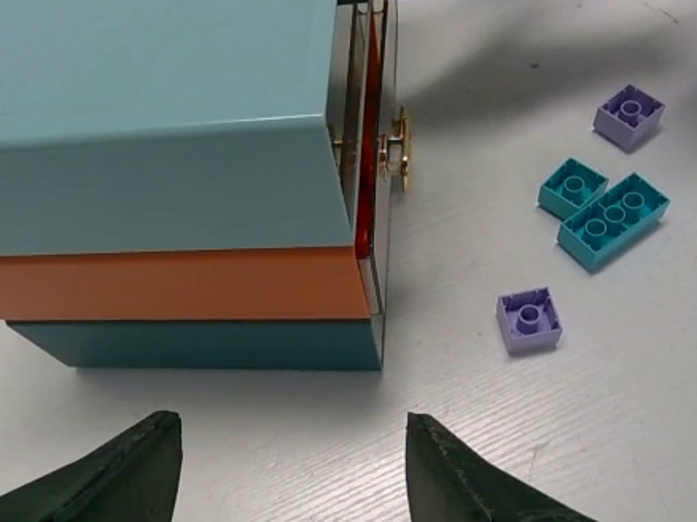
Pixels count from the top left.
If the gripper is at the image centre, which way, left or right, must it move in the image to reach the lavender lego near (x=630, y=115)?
right
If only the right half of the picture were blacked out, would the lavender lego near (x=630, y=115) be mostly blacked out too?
yes
